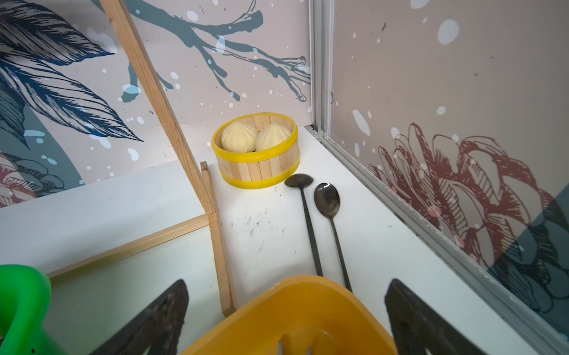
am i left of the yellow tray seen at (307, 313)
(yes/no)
yes

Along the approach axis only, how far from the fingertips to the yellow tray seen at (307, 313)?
42 millimeters or so.

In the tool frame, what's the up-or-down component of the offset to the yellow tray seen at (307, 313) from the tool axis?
Move 89 millimeters down.

